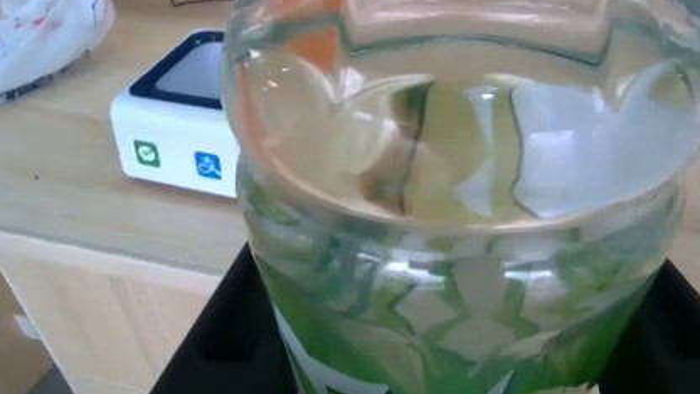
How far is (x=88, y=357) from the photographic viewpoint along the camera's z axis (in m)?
0.424

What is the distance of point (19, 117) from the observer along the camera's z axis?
49.5 centimetres

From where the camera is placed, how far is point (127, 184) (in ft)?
1.325

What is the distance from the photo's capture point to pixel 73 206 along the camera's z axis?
0.388 m

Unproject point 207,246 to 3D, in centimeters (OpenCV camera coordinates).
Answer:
(-8.6, 3.1, 34.6)

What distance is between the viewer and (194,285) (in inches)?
12.82

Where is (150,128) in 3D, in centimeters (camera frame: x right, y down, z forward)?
(-12.1, -4.1, 35.0)

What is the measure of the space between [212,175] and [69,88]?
27.2cm

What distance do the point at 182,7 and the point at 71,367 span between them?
45.1 cm

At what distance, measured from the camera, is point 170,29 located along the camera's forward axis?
651mm

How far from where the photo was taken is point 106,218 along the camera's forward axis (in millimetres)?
376

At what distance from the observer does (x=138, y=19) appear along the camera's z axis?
2.220 feet

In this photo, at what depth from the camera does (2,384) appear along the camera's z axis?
52.89 inches

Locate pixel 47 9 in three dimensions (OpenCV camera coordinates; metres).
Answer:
(-0.271, -0.169, 0.528)

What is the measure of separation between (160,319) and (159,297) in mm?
23
